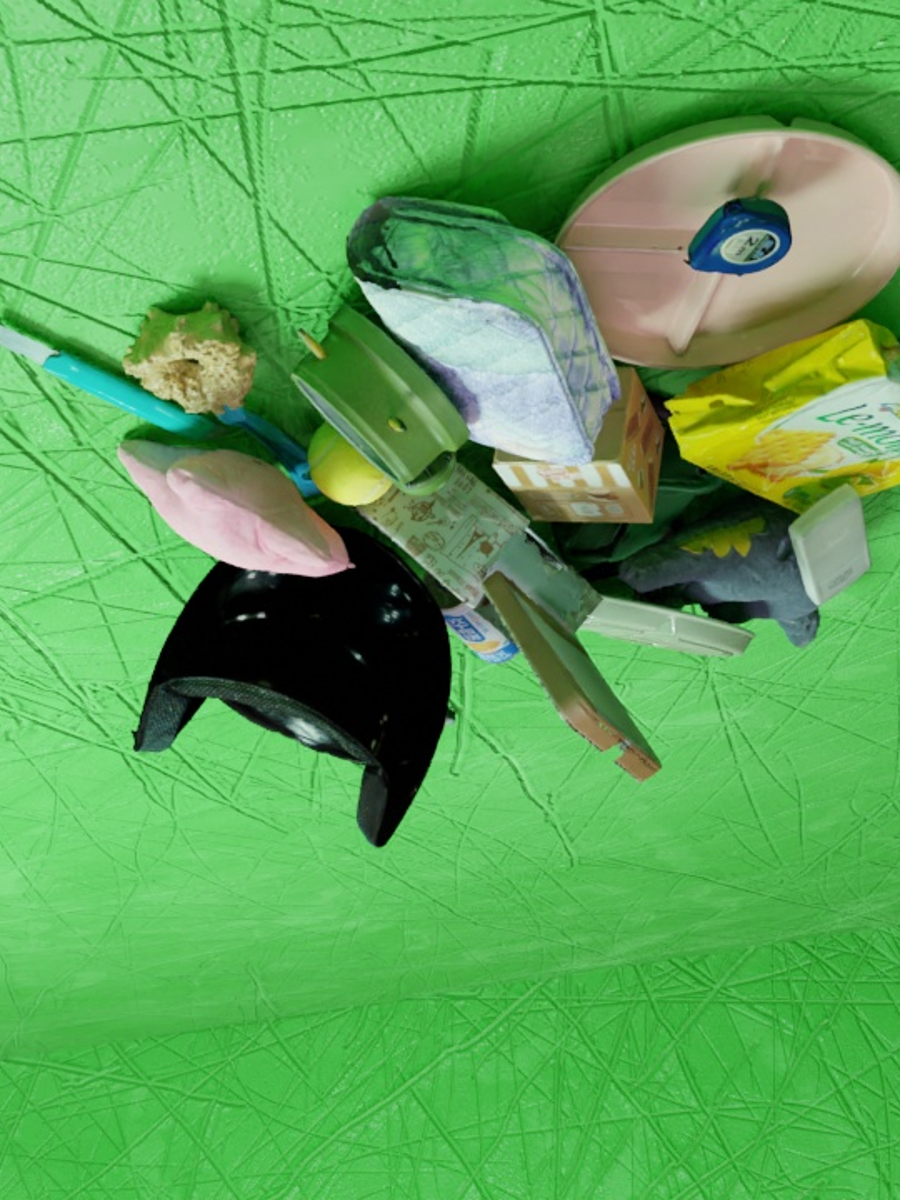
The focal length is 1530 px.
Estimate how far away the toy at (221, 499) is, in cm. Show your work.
Opposite edges: (128, 472), (345, 546)
True size ≈ 16.4 cm
Size in the image = √((345 − 128)² + (546 − 472)²) = 229 px
Depth = focal length × true size ÷ size in the image = 1530 × 16.4 ÷ 229 = 109.6 cm
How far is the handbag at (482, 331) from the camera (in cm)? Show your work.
Opposite edges: (387, 196), (591, 460)
True size ≈ 20.8 cm
Size in the image = √((591 − 387)² + (460 − 196)²) = 334 px
Depth = focal length × true size ÷ size in the image = 1530 × 20.8 ÷ 334 = 95.3 cm
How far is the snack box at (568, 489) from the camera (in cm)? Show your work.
Opposite edges: (493, 456), (660, 456)
True size ≈ 11.9 cm
Size in the image = 660 − 493 = 167 px
Depth = focal length × true size ÷ size in the image = 1530 × 11.9 ÷ 167 = 109.0 cm
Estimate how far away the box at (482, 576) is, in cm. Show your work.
Opposite edges: (387, 487), (661, 766)
True size ≈ 29.1 cm
Size in the image = √((661 − 387)² + (766 − 487)²) = 391 px
Depth = focal length × true size ÷ size in the image = 1530 × 29.1 ÷ 391 = 113.9 cm
